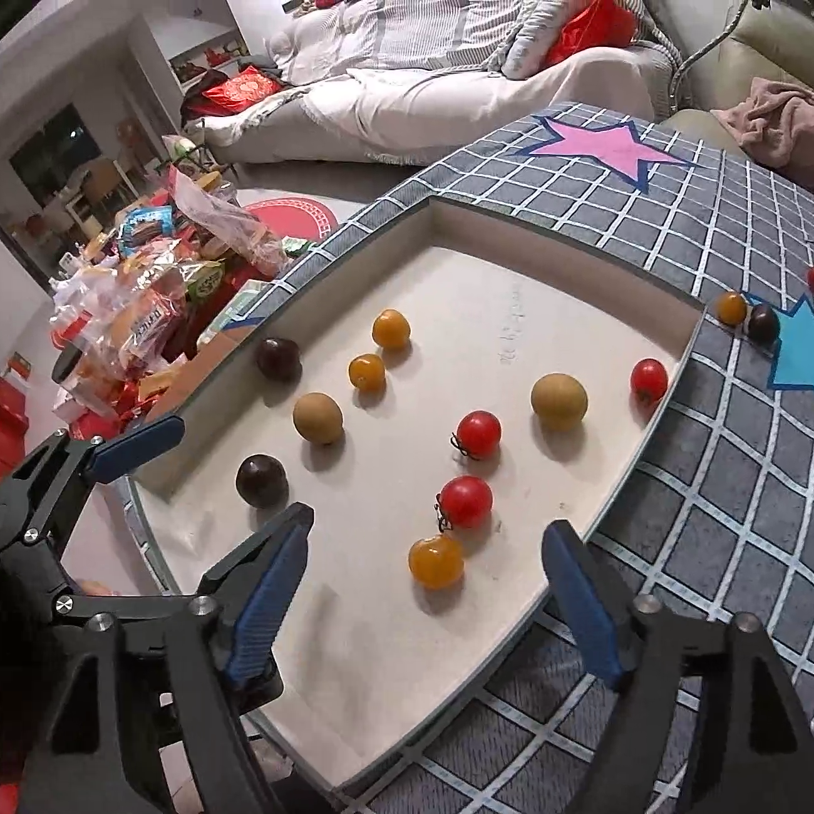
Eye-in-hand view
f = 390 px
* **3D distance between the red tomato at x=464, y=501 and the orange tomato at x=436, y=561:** 1.1 inches
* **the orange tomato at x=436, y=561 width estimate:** 0.9 inches
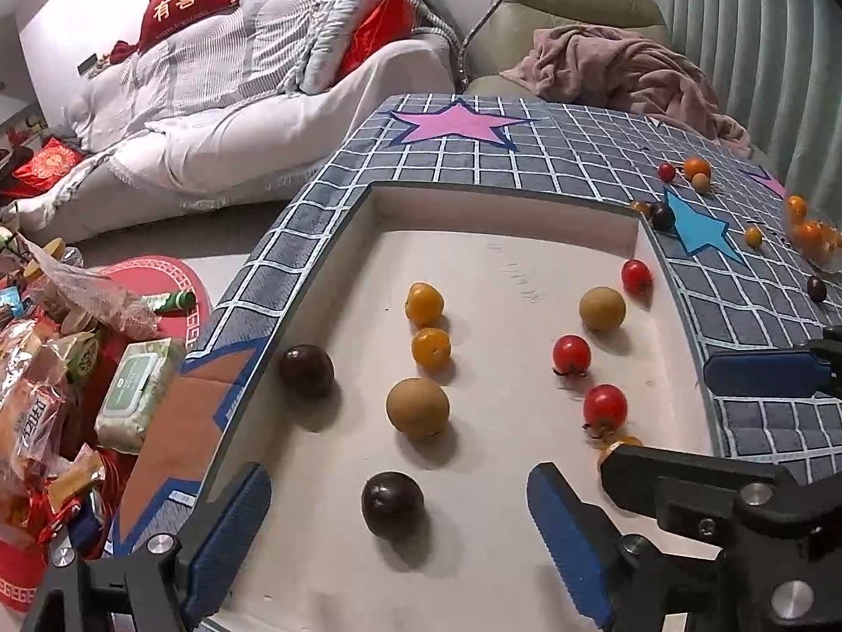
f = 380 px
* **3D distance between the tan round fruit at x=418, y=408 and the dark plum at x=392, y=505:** 1.7 inches
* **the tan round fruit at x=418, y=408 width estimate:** 1.0 inches
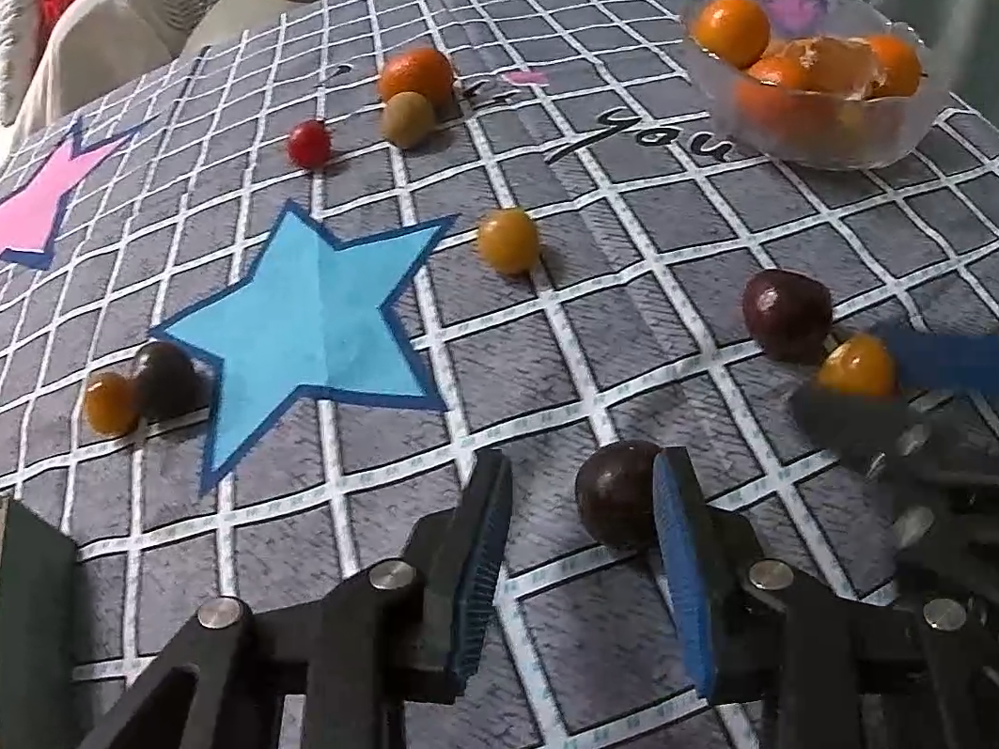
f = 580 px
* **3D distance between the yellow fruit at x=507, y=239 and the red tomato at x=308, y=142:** 5.1 inches
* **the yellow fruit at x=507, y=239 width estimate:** 0.9 inches
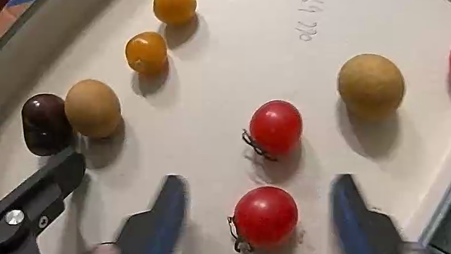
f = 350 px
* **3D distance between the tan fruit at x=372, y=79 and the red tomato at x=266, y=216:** 2.5 inches
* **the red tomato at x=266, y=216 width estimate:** 1.0 inches
